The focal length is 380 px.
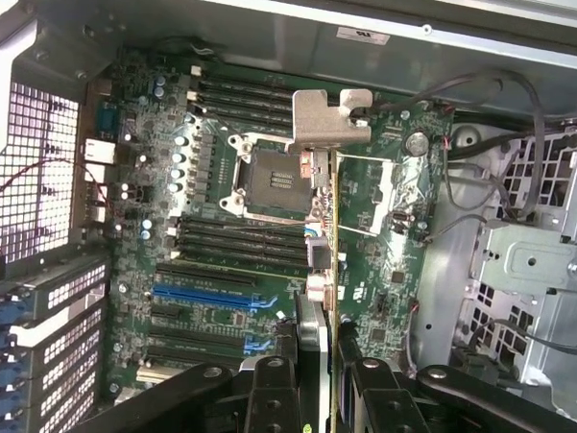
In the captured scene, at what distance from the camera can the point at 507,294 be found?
32.0 centimetres

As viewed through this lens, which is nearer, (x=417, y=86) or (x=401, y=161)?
(x=417, y=86)

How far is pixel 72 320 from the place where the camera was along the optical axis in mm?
290

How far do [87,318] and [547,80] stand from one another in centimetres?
38.0

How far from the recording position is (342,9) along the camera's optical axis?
183mm

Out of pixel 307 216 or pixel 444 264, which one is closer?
pixel 307 216

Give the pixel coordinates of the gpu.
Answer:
[322, 276]

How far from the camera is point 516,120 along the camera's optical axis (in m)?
0.34

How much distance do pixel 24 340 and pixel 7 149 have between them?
0.12 m

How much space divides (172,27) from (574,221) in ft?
1.04

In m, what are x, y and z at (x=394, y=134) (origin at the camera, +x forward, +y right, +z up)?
(0.336, 0.094, 0.072)

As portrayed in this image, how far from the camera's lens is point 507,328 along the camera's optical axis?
31.1cm

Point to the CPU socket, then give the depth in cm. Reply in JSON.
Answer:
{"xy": [274, 176], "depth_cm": 33.6}

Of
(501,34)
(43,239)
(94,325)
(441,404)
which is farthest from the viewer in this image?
(94,325)

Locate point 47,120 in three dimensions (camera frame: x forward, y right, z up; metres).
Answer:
(0.256, -0.162, 0.065)

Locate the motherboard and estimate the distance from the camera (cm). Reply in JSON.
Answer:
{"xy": [381, 276], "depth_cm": 35.0}

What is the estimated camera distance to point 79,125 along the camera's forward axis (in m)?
0.30

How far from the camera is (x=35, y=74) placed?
22.6cm

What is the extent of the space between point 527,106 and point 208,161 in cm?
26.6

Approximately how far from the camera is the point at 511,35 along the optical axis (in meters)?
0.19
